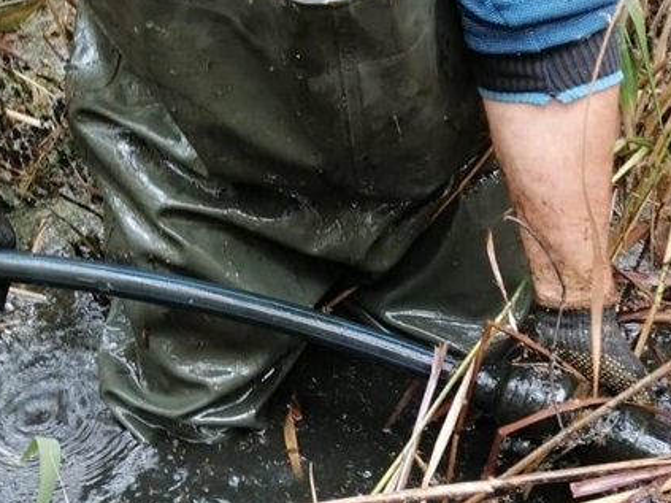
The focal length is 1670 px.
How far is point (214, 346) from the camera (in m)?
1.433
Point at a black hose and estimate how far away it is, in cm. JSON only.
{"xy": [211, 303], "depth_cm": 135.6}
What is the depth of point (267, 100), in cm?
129.9
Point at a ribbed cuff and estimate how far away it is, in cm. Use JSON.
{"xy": [551, 72], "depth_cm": 126.9}
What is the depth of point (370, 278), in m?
1.480
